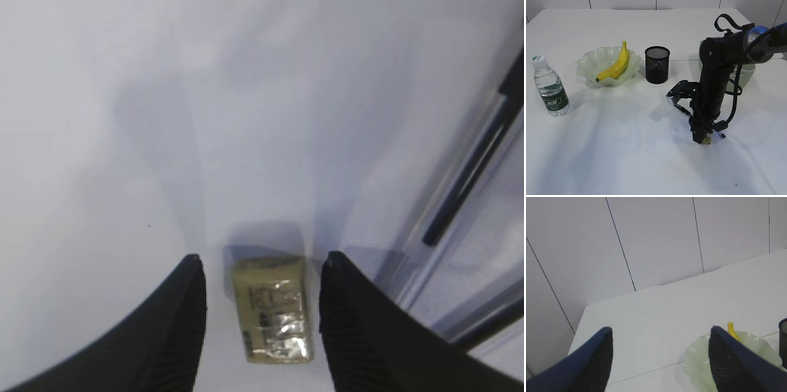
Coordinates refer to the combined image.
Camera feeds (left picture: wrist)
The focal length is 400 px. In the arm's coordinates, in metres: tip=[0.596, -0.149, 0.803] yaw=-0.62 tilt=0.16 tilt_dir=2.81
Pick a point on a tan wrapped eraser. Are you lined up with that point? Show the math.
Tan wrapped eraser: at (274, 308)
Where the gripper would land: (261, 255)
Gap right in the image ~ 0.004 m
Gap up in the image ~ -0.013 m
Image right, in the arm's axes = (cos(yaw), sin(yaw)) = (cos(-0.62), sin(-0.62)) = (0.814, -0.581)
Image up, in the arm's axes = (-sin(yaw), cos(yaw)) = (0.581, 0.814)
Move = gap right * image right + gap up * image up = 0.004 * (0.814, -0.581) + (-0.013) * (0.581, 0.814) = (-0.004, -0.013) m
Goal = tip + move = (0.596, -0.149) + (-0.004, -0.013) = (0.592, -0.162) m
Length of the move = sqrt((-0.004)**2 + (-0.013)**2) = 0.014 m
Lined up (within 0.02 m)? 0.014 < 0.02, so yes
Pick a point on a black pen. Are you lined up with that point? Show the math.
Black pen: at (471, 175)
Where the gripper would land: (261, 255)
Gap right in the image ~ 0.057 m
Gap up in the image ~ 0.029 m
Image right, in the arm's axes = (cos(yaw), sin(yaw)) = (cos(-0.62), sin(-0.62)) = (0.814, -0.581)
Image up, in the arm's axes = (-sin(yaw), cos(yaw)) = (0.581, 0.814)
Move = gap right * image right + gap up * image up = 0.057 * (0.814, -0.581) + 0.029 * (0.581, 0.814) = (0.063, -0.010) m
Goal = tip + move = (0.596, -0.149) + (0.063, -0.010) = (0.659, -0.159) m
Length of the move = sqrt(0.063**2 + (-0.010)**2) = 0.064 m
Lined up (within 0.02 m)? 0.064 >= 0.02, so no
